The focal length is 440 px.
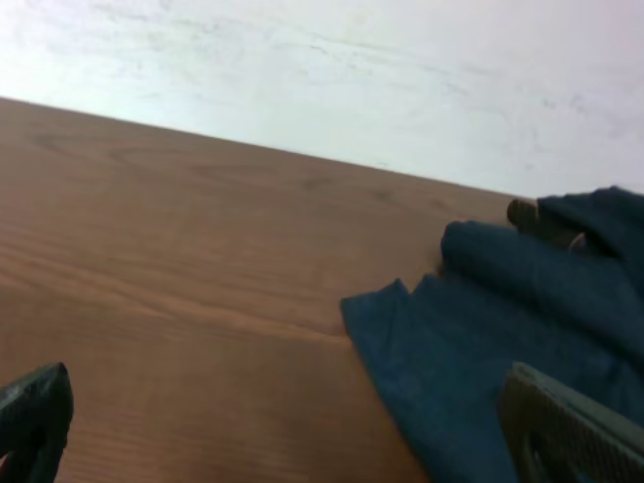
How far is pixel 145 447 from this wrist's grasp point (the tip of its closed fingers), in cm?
18.9

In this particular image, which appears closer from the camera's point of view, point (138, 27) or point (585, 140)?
point (138, 27)

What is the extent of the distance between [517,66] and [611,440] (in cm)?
57.1

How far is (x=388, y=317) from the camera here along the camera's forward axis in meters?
0.358

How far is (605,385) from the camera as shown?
30.5cm

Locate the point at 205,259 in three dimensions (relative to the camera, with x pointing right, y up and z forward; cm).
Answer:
(-10.5, -1.6, 38.6)

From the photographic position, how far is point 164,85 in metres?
0.567

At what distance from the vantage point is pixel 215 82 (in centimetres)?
56.3

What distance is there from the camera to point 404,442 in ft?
0.920

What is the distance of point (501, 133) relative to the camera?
59.4 cm

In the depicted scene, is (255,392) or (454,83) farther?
(454,83)

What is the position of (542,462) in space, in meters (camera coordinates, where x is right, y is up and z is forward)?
(0.041, -0.042, 0.086)

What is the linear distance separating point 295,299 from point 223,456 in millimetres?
148

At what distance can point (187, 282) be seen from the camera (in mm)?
355

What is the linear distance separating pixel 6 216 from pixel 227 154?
0.272m

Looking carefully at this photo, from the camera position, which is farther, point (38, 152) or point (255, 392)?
point (38, 152)

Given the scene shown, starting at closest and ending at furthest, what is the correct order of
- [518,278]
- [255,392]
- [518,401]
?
[518,401] → [255,392] → [518,278]

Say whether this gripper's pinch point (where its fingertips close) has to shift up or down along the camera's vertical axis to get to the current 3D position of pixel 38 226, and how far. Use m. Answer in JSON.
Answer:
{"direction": "up", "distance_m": 0.048}

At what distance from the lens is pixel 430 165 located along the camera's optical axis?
24.42 inches

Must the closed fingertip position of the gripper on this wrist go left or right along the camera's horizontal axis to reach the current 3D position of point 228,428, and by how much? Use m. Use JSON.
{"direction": "left", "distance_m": 0.048}

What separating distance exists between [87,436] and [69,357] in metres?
0.061

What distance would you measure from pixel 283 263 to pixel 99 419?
20.4 centimetres

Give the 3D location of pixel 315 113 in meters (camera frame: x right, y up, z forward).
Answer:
(-0.009, 0.171, 0.583)

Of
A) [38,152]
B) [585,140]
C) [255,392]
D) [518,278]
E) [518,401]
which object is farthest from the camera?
[585,140]

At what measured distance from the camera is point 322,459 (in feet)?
0.847

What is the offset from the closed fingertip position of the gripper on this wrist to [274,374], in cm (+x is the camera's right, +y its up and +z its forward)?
(-2.5, -5.8, 20.6)

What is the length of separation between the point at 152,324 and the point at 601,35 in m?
0.583
